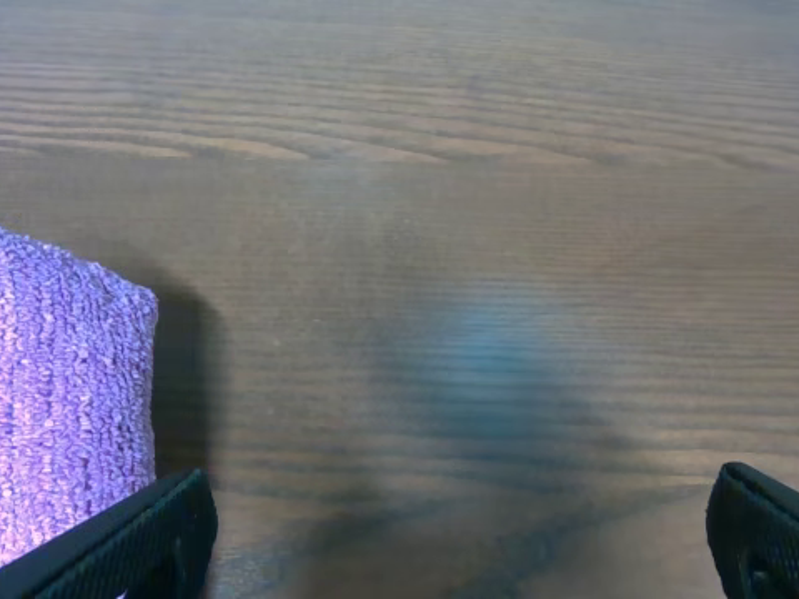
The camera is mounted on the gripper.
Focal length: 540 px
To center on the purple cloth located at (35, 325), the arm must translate left.
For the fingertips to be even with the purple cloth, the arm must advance 0.051 meters.
